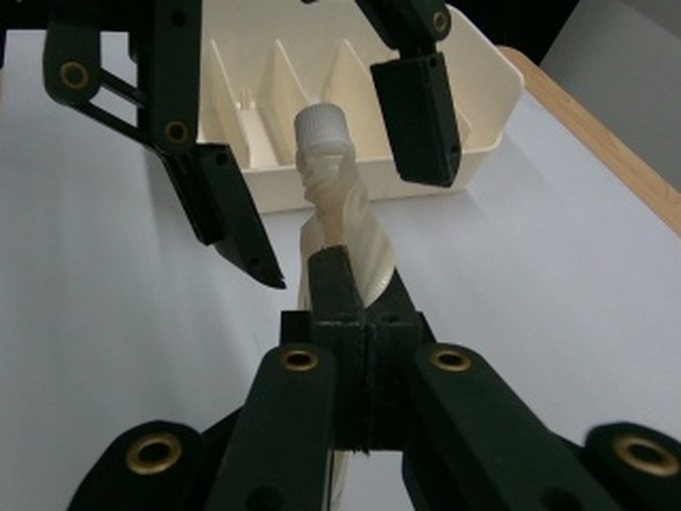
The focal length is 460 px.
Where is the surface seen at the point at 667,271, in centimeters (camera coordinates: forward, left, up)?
(36.2, -24.3, -1.2)

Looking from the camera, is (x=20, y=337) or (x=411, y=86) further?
(x=20, y=337)

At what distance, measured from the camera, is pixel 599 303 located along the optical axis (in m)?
0.326

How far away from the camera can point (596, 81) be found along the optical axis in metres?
1.499

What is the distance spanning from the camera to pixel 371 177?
31.5cm

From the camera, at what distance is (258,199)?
0.297 m

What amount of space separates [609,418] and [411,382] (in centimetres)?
25.2

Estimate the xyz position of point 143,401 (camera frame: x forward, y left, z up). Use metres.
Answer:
(0.221, 0.097, -0.072)

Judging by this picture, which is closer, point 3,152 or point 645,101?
point 3,152

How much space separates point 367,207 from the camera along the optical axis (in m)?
0.114

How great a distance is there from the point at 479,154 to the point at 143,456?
1.034 feet

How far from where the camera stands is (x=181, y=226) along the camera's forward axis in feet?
0.970

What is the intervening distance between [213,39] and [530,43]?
153.8cm

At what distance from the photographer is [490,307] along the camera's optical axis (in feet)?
1.000

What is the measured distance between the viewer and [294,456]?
0.170 feet

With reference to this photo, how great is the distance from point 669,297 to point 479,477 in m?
0.364

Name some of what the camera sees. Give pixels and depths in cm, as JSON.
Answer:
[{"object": "cap", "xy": [320, 126], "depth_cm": 12.9}, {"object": "tray", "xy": [484, 81], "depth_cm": 34.8}]
